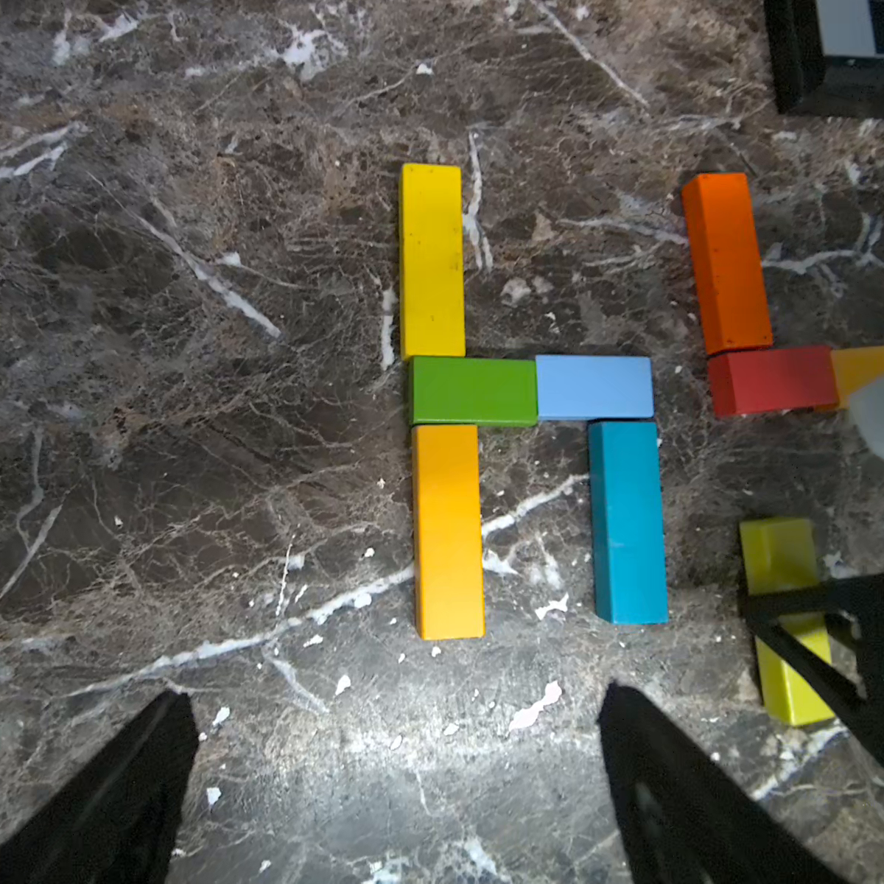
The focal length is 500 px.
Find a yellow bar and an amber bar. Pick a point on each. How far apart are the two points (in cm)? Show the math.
Yellow bar: pixel (432, 259), depth ~ 24.0 cm
Amber bar: pixel (448, 531), depth ~ 22.7 cm
Difference across the image ~ 12.1 cm
Depth difference = 24.0 - 22.7 = 1.3 cm
Distance = sqrt(difference across the image**2 + depth difference**2) = sqrt(12.1**2 + 1.3**2) = 12.2 cm
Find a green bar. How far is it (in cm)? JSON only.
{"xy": [474, 391], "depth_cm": 23.5}
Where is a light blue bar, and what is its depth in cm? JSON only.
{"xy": [593, 386], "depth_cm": 24.3}
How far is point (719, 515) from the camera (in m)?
0.261
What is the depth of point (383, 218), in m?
0.254
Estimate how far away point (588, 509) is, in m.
0.252
